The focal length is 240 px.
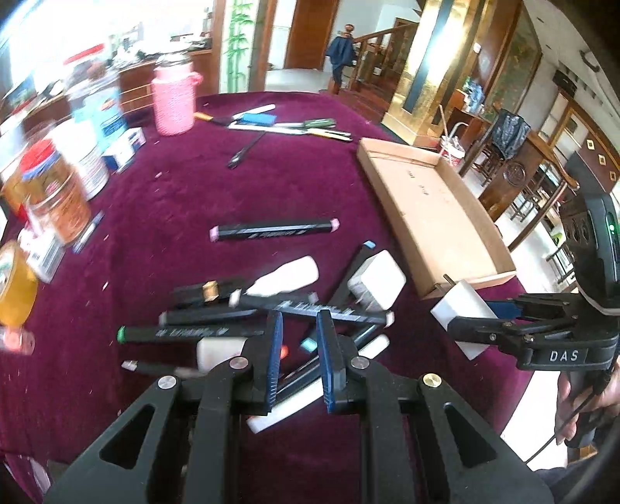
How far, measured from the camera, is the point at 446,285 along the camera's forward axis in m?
0.227

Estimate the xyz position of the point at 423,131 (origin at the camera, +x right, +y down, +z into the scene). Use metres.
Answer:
(1.143, -1.124, 1.741)

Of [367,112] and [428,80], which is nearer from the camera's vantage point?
[428,80]

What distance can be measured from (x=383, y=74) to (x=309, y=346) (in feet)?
12.063

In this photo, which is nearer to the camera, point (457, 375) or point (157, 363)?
point (157, 363)

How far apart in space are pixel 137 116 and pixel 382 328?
0.588 m

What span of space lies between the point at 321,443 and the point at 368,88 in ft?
11.518

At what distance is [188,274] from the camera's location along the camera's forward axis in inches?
8.79

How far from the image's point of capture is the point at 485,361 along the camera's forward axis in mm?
212

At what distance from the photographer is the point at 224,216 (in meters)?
0.276

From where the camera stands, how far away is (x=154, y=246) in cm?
23.3

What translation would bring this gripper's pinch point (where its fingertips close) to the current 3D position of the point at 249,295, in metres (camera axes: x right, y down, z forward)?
(-0.040, -0.001, 0.064)

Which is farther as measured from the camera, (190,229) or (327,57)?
(327,57)

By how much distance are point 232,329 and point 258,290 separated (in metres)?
0.044

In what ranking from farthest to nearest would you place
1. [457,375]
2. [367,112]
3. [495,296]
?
[367,112] → [495,296] → [457,375]

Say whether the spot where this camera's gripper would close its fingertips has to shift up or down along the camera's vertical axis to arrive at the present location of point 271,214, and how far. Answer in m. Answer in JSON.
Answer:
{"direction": "up", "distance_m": 0.084}

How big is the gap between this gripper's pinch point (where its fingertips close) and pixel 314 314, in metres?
0.065

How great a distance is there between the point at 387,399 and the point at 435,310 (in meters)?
0.122

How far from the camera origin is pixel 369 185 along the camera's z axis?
14.42 inches

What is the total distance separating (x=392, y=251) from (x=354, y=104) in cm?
292.8

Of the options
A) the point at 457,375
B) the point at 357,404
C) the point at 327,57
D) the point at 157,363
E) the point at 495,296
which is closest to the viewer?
the point at 357,404

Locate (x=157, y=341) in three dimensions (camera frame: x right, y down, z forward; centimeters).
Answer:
(-12.0, 7.4, 16.9)

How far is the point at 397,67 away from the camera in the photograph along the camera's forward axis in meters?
2.287

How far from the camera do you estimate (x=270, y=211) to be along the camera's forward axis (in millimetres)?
293

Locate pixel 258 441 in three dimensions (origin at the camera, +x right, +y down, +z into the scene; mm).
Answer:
(-32, 149, 146)

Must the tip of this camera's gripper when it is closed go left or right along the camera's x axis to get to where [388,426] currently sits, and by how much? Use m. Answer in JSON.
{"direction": "right", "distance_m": 0.024}

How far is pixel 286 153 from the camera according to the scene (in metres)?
0.381
